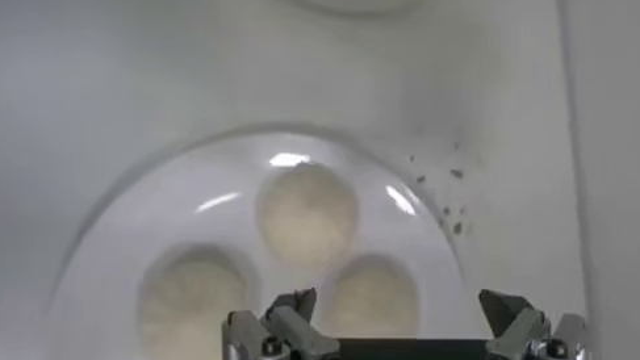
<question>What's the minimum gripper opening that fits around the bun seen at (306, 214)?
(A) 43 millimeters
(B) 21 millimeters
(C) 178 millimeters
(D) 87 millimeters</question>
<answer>D</answer>
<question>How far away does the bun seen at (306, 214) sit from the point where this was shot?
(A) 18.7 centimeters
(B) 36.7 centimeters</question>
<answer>B</answer>
